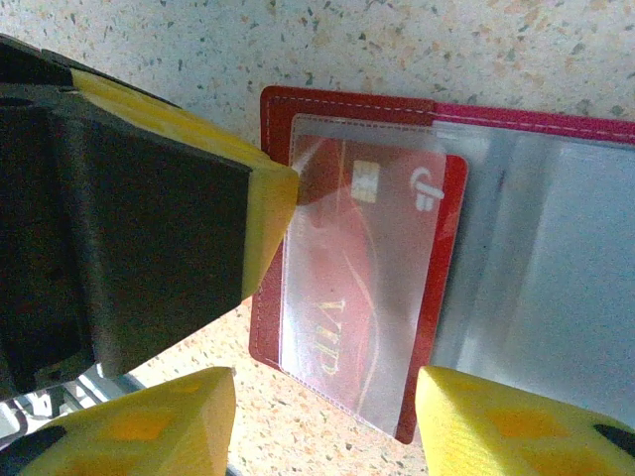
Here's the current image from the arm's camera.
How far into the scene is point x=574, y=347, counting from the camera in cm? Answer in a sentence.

It's about 8.9 cm away.

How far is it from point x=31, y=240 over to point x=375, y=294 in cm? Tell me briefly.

~8.4 cm

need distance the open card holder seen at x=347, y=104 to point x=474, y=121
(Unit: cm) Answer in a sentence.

That's roughly 3.5 cm.

